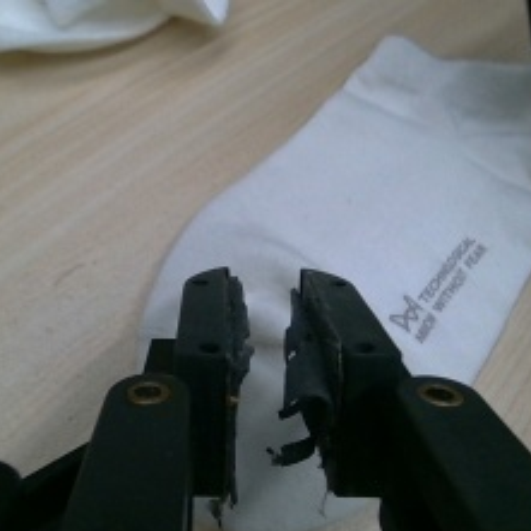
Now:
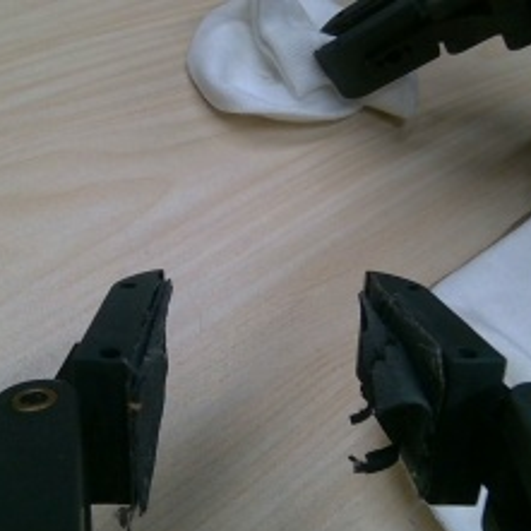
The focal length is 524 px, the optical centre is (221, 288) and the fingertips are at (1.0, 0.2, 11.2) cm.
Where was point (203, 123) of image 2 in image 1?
out of view
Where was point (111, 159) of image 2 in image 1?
out of view
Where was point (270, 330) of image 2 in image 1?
[26, 315]
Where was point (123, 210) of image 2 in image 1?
out of view
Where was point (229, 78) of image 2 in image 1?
out of view
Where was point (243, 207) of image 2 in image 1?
[2, 167]
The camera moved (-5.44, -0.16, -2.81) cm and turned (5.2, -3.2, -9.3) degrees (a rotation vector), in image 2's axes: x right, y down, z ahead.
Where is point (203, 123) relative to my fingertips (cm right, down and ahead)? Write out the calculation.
Same point in image 1: out of view, so can't triangulate
Depth ~ 19.5 cm
Right of the camera = (x - centre x) * depth / focal length = (203 - 221) * 19.5 / 524 = -0.7 cm
Down from the camera = (y - centre y) * depth / focal length = (123 - 288) * 19.5 / 524 = -6.1 cm
Offset = (right, down, depth) - fingertips = (-0.7, -6.1, 19.5) - (1.0, 0.2, 11.2) = (-1.7, -6.3, 8.3) cm
Between the fingers? no
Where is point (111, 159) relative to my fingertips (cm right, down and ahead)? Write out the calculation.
Same point in image 1: out of view, so can't triangulate
Depth ~ 17.5 cm
Right of the camera = (x - centre x) * depth / focal length = (111 - 221) * 17.5 / 524 = -3.7 cm
Down from the camera = (y - centre y) * depth / focal length = (159 - 288) * 17.5 / 524 = -4.3 cm
Offset = (right, down, depth) - fingertips = (-3.7, -4.3, 17.5) - (1.0, 0.2, 11.2) = (-4.7, -4.5, 6.3) cm
Between the fingers? no
